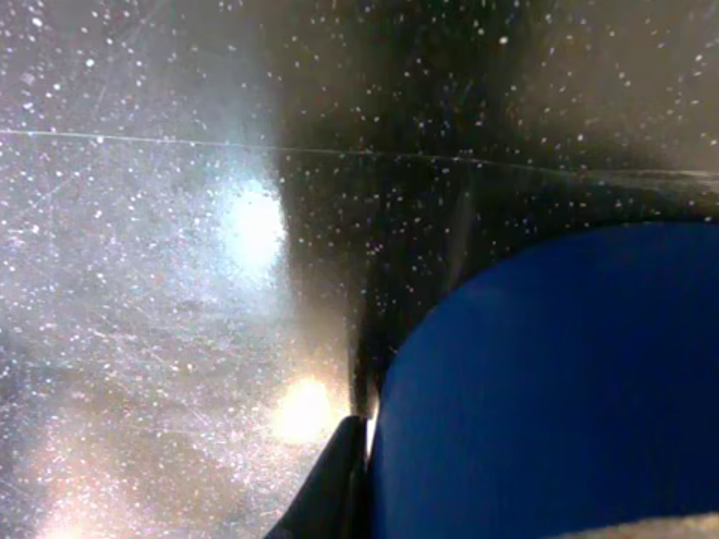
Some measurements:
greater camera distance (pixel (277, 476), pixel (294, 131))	Pixel (277, 476)
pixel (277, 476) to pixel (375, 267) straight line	6.3 cm
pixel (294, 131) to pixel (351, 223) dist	1.8 cm
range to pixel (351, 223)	8.4 cm
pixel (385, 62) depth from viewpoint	7.1 cm
